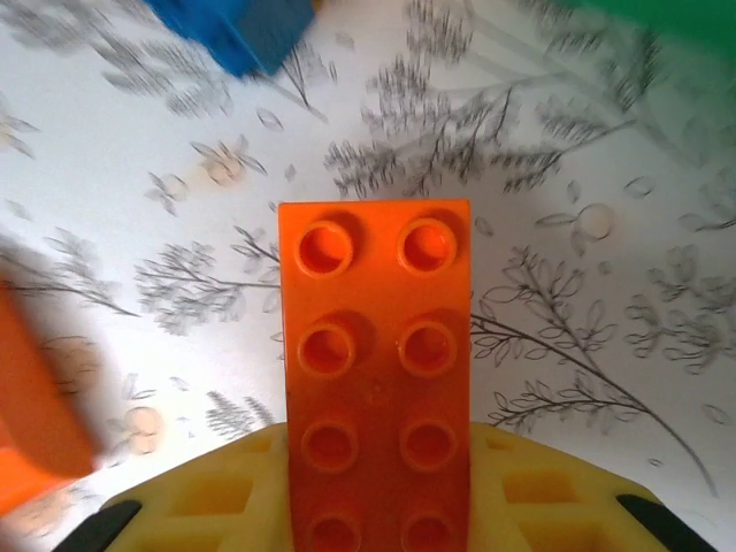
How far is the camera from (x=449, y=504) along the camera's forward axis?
0.061 meters

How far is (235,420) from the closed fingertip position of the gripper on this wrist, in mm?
47

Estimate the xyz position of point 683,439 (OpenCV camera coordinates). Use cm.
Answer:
(8.1, 4.3, 11.5)

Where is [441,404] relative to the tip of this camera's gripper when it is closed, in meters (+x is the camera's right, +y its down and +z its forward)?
(0.010, -0.015, -0.021)

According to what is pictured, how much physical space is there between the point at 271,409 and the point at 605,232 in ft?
0.322

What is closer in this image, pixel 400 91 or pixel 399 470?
pixel 399 470

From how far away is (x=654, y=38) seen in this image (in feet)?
0.357

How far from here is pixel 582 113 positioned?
0.364 feet

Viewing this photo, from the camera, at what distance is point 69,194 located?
11.9 centimetres

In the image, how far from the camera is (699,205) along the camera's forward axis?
0.111 m

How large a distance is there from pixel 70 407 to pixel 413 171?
0.113 m

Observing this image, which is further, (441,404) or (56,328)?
(56,328)

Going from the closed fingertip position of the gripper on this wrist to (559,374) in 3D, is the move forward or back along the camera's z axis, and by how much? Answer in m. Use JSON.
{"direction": "forward", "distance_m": 0.023}

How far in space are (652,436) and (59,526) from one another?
16.5 centimetres

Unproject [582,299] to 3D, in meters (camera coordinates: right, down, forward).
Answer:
(0.054, 0.006, 0.114)

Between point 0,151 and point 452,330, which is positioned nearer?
point 452,330

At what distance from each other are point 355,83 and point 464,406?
8.3 centimetres

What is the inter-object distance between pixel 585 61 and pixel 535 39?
0.014 meters

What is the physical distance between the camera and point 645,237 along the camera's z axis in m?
0.112

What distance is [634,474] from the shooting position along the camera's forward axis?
11.7 cm

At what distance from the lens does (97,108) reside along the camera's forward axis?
0.384ft

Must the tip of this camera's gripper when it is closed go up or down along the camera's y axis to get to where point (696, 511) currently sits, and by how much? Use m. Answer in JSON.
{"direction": "down", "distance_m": 0.026}

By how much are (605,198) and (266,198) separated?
0.283ft

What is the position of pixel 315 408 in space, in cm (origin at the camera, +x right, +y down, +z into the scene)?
(-0.9, 2.2, 7.3)

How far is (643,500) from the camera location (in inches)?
2.40
